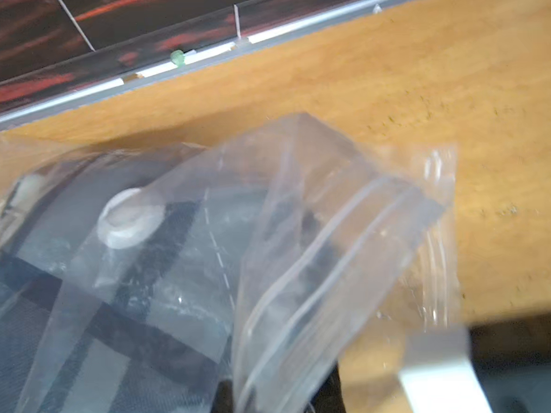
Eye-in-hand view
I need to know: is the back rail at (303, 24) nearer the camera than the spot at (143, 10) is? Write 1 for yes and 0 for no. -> 0
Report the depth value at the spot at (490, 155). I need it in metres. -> Its depth is about 0.422 m.
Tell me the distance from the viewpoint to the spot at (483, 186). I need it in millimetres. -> 407 mm, roughly.
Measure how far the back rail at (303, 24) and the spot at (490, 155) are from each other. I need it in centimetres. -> That's roughly 30.3 cm.
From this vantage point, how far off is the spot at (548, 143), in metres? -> The depth is 0.430 m.
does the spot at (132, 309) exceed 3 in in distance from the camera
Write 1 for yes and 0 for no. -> 1
